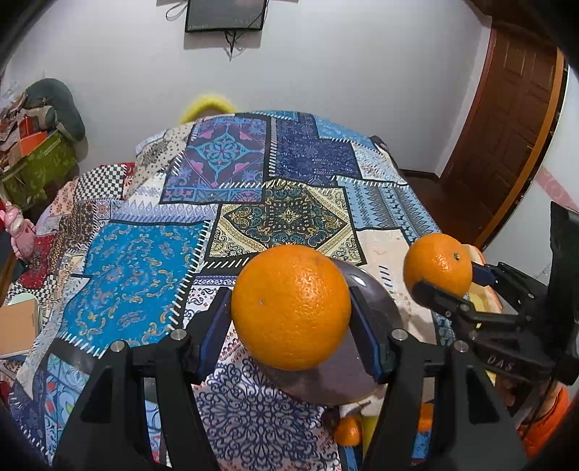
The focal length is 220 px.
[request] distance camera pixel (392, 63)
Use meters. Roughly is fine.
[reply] approx. 1.05 meters
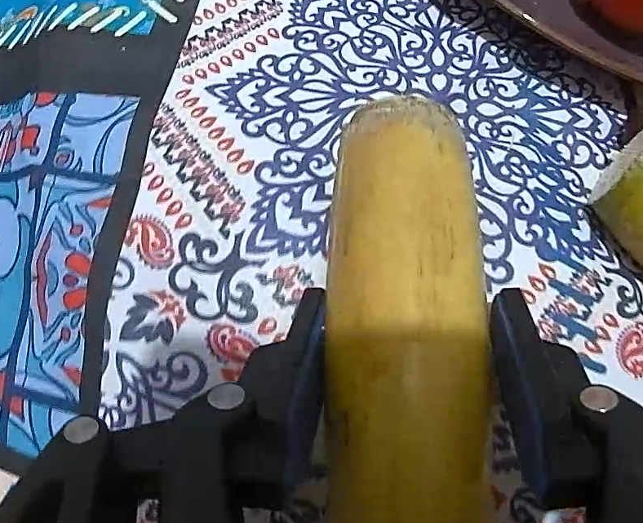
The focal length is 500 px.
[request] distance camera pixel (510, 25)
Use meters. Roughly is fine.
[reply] approx. 0.16 meters
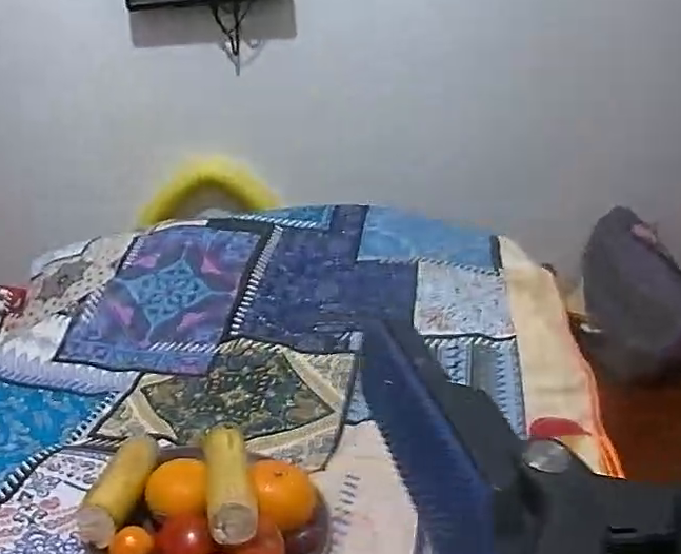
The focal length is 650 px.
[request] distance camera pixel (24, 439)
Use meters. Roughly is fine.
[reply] approx. 0.59 meters
